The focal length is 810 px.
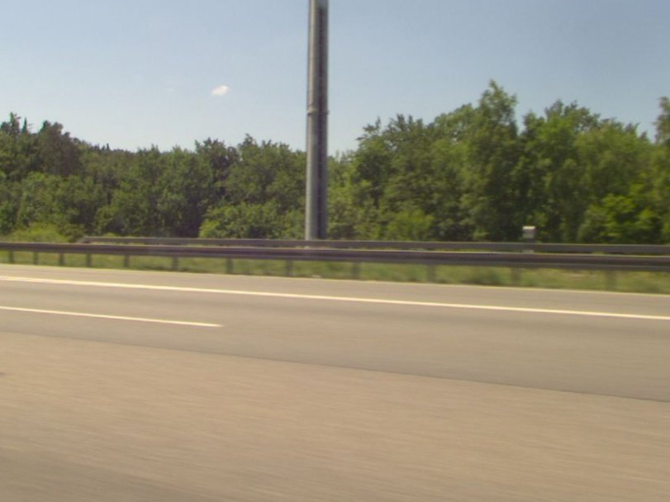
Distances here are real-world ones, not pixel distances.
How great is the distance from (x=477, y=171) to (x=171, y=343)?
47.2 metres

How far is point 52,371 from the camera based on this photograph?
7.45 metres

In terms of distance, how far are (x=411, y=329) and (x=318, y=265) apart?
1448 cm

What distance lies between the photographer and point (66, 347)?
8741 mm

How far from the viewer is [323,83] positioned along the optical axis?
51.0 metres

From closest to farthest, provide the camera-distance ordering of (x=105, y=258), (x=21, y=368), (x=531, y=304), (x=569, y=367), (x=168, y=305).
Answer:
(x=21, y=368), (x=569, y=367), (x=168, y=305), (x=531, y=304), (x=105, y=258)

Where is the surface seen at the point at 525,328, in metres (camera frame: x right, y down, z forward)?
(2.46, 0.96, 11.01)

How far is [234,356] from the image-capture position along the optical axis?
835 centimetres

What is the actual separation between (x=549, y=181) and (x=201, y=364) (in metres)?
45.5

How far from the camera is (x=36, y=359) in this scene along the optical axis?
26.4ft

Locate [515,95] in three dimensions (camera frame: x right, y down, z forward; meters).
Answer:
(11.50, -9.74, 53.60)

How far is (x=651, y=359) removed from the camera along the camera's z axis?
28.8 feet

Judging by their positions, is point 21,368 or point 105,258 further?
point 105,258

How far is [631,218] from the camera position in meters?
50.7

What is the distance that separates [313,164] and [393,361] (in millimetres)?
43342

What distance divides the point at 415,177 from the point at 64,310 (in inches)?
1616

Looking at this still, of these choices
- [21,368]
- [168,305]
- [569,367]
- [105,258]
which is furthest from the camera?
[105,258]

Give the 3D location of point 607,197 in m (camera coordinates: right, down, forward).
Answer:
(16.08, -3.11, 50.44)

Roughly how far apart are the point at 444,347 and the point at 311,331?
72.0 inches

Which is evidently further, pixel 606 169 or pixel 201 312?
pixel 606 169

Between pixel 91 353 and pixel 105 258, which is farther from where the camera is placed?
pixel 105 258

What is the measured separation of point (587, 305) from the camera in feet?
46.2

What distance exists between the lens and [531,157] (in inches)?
2160
